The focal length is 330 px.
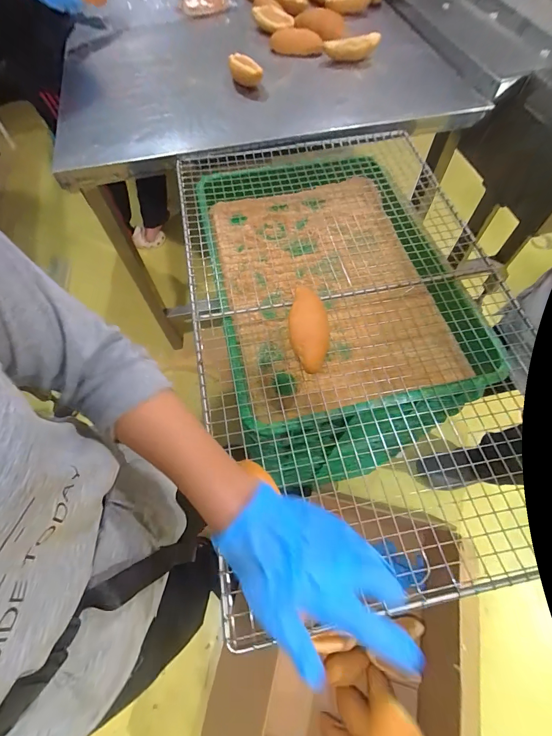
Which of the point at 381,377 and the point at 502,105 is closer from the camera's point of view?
the point at 381,377

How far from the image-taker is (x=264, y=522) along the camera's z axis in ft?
0.807

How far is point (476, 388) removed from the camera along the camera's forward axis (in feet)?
1.603

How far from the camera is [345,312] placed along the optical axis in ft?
2.056

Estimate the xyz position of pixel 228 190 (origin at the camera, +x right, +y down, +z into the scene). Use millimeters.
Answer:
(-101, -378, 711)

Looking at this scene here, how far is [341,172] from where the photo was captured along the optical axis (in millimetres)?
723

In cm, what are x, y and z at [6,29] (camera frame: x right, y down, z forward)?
(-86.5, -108.5, 107.2)

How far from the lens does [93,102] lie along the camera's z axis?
104.0 centimetres

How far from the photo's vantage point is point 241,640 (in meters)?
0.344

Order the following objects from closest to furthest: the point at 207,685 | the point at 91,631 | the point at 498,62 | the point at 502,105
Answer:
the point at 91,631 < the point at 502,105 < the point at 498,62 < the point at 207,685

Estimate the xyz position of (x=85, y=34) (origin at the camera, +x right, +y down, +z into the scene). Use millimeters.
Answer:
(-631, -1108, 1109)

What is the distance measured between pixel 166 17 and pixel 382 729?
5.599 feet

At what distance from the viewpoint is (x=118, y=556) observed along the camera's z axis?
0.294 metres

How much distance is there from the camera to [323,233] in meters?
0.737

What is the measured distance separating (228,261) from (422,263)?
1.251 ft

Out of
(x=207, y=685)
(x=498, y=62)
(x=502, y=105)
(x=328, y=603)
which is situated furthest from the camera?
(x=207, y=685)

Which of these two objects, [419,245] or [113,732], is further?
[113,732]

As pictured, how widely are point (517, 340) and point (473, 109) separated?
60.8cm

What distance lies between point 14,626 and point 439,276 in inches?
25.77

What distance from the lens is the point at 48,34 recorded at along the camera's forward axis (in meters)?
0.975

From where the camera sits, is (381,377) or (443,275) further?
(443,275)

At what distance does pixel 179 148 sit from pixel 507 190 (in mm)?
907
